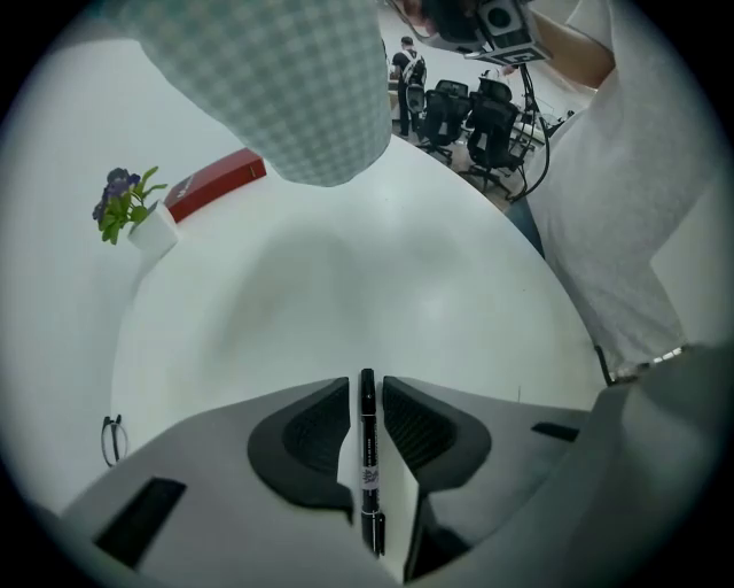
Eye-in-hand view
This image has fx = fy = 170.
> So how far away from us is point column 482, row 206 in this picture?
202 millimeters
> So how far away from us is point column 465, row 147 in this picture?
1776 millimeters
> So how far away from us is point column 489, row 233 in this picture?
176 millimeters
